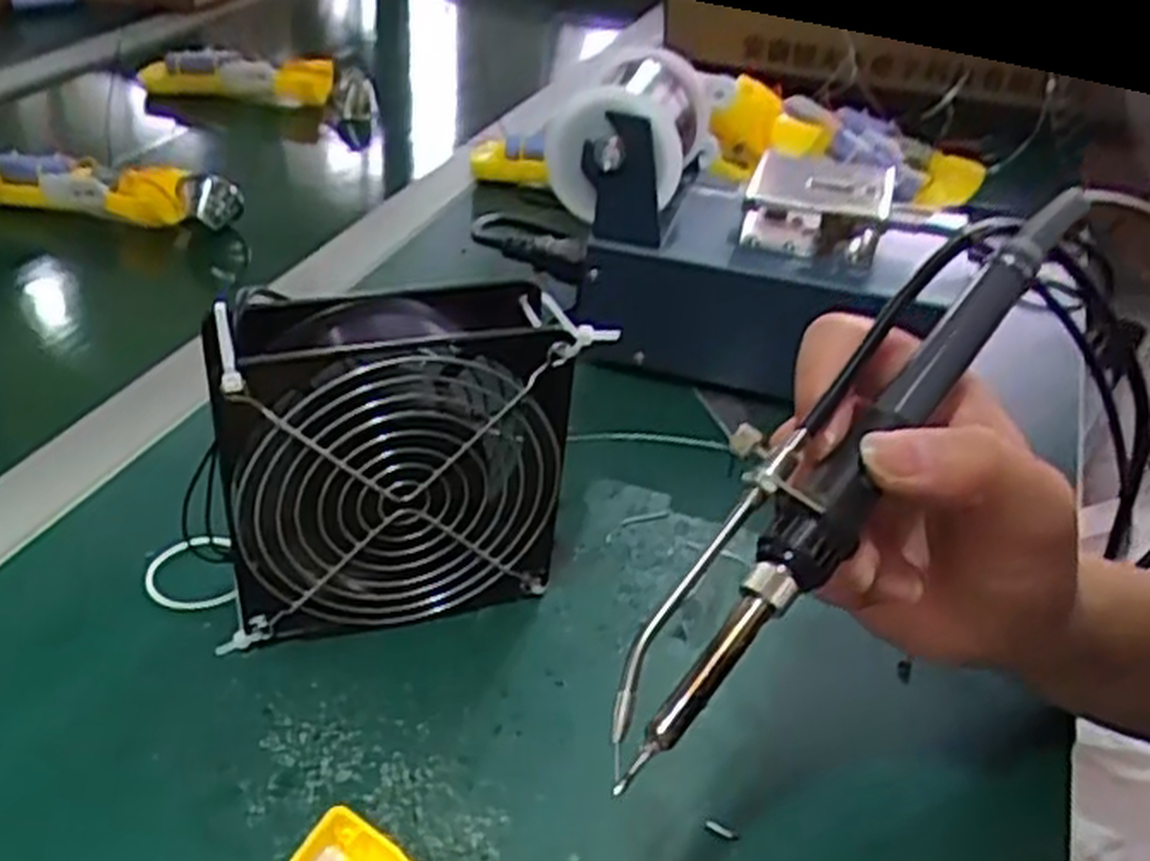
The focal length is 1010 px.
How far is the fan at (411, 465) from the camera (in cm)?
36.8
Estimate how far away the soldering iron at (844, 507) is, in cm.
26.5
